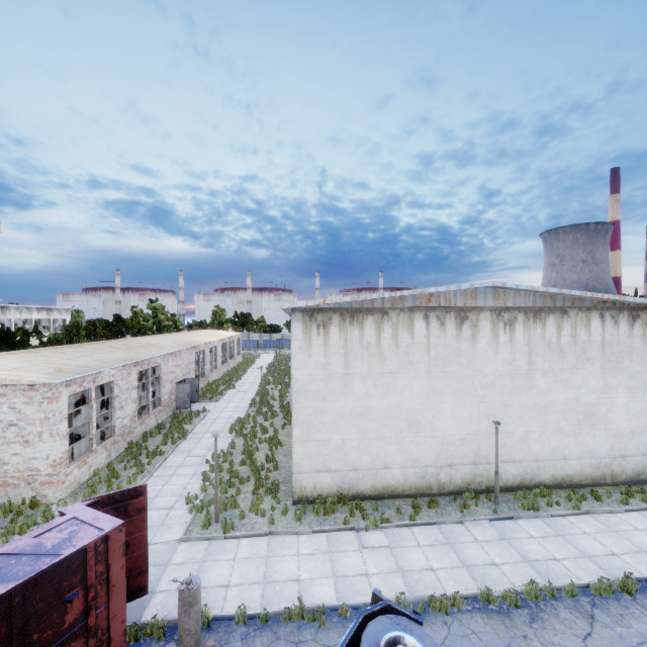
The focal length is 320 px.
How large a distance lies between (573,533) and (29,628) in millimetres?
15068

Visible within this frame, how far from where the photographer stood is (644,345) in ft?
47.5

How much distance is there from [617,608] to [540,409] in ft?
22.9

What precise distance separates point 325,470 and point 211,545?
15.4ft

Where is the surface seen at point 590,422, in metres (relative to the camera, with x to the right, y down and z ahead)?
(11.80, 4.35, 14.27)

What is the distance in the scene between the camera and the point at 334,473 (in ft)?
43.4

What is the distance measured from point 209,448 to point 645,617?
1831cm

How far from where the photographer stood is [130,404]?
64.1 ft

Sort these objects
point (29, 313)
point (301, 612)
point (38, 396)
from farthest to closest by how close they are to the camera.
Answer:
1. point (29, 313)
2. point (38, 396)
3. point (301, 612)

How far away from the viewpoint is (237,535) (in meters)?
11.1

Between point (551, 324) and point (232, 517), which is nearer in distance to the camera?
point (232, 517)

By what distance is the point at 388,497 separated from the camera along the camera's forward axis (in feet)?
44.2

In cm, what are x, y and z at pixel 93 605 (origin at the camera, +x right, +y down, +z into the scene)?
(-459, 562, 646)

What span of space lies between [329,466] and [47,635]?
9058mm

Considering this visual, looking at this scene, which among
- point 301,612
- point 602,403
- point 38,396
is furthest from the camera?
point 602,403

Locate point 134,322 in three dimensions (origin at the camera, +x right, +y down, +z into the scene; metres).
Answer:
(-30.91, -0.08, 53.03)

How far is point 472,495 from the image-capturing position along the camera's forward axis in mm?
13344

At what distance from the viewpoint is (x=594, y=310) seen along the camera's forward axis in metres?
14.2

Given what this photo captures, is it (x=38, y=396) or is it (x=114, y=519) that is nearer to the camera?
(x=114, y=519)

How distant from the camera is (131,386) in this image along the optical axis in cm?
1967

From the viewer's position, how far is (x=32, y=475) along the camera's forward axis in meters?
13.3

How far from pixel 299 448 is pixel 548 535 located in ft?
30.3

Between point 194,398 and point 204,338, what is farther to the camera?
point 204,338
